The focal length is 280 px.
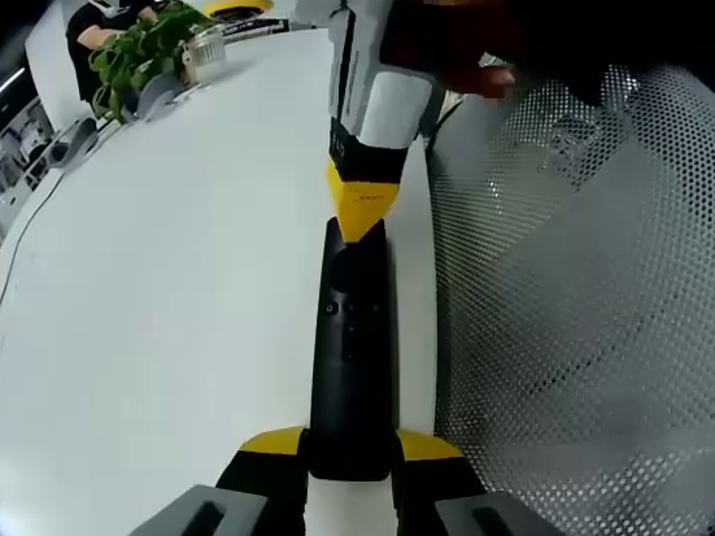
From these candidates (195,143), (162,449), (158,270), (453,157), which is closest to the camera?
(162,449)

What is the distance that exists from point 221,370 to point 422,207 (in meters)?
0.171

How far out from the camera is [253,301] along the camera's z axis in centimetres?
15.2

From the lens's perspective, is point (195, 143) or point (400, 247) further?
point (195, 143)

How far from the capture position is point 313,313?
0.487ft

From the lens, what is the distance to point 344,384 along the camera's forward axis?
0.118m

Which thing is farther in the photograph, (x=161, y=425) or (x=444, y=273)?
(x=444, y=273)

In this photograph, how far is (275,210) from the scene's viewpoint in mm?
193

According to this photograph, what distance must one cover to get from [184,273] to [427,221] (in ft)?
0.571

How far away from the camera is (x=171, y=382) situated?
123 millimetres

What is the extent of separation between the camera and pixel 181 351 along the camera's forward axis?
0.134 meters

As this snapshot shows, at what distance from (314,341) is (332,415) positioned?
0.041m

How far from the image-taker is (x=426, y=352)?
0.137 metres

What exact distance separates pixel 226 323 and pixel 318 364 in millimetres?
62

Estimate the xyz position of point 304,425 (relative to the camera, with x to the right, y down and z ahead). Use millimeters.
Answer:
(-26, 76, 116)

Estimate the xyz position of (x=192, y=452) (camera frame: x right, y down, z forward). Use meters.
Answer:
(-0.088, 0.096, 0.102)

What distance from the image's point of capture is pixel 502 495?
52mm

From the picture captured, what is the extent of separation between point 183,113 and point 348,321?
1.519 ft

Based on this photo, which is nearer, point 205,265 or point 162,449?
point 162,449

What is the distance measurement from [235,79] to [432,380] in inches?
23.88

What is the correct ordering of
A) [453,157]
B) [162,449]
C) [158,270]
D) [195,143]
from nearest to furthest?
[162,449] → [158,270] → [453,157] → [195,143]

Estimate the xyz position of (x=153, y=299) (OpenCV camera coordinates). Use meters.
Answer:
(-0.143, 0.018, 0.153)

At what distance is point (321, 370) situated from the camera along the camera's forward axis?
12.4cm
